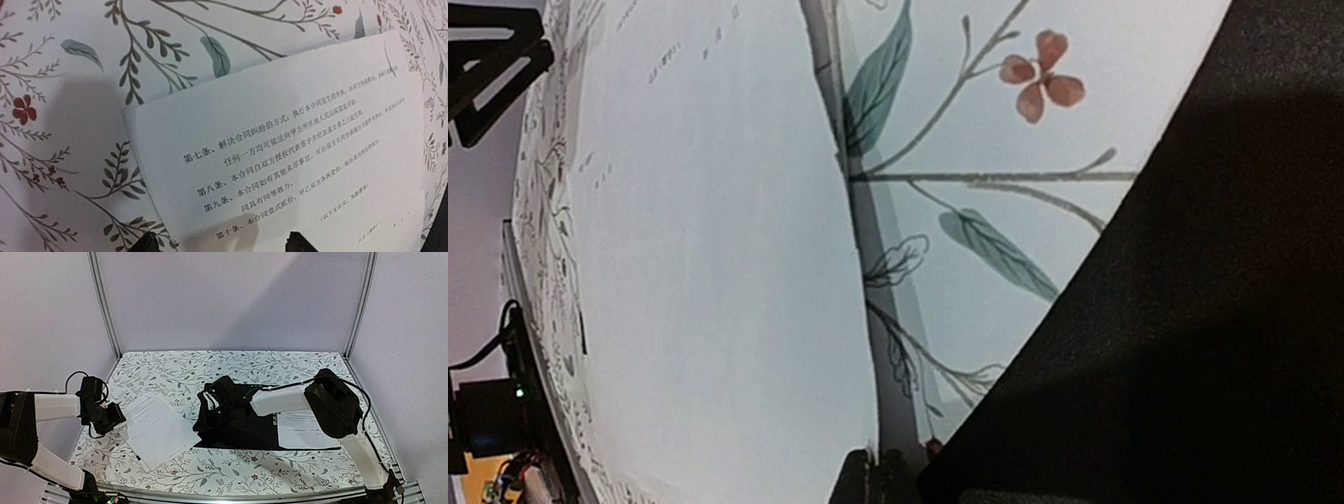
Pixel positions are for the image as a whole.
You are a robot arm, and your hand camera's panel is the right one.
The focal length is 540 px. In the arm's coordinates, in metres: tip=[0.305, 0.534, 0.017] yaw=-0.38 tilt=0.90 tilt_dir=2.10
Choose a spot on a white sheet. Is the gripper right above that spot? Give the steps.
White sheet: at (711, 213)
Where the gripper would land: (891, 464)
Error right in the image ≈ -0.064 m
Error up in the image ≈ 0.053 m
Image right, in the arm's axes = (cos(yaw), sin(yaw)) = (cos(-0.38), sin(-0.38)) = (0.929, -0.371)
Image up, in the arm's axes = (-sin(yaw), cos(yaw)) = (0.371, 0.929)
Move = error right × image right + error up × image up = -0.064 × (0.929, -0.371) + 0.053 × (0.371, 0.929) = (-0.040, 0.073) m
Goal = tip + move = (0.305, 0.534) + (-0.040, 0.073) = (0.265, 0.607) m
Length of the move = √((-0.040)² + 0.073²) = 0.083 m
Lined up (within 0.02 m)? 0.083 ≥ 0.02, so no
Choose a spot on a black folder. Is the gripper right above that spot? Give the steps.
Black folder: at (1194, 291)
Where the gripper would land: (891, 464)
Error right in the image ≈ 0.055 m
Error up in the image ≈ 0.037 m
Image right, in the arm's axes = (cos(yaw), sin(yaw)) = (cos(-0.38), sin(-0.38)) = (0.929, -0.371)
Image up, in the arm's axes = (-sin(yaw), cos(yaw)) = (0.371, 0.929)
Move = error right × image right + error up × image up = 0.055 × (0.929, -0.371) + 0.037 × (0.371, 0.929) = (0.065, 0.014) m
Goal = tip + move = (0.305, 0.534) + (0.065, 0.014) = (0.370, 0.548) m
Length of the move = √(0.065² + 0.014²) = 0.066 m
Lined up (within 0.02 m)? 0.066 ≥ 0.02, so no
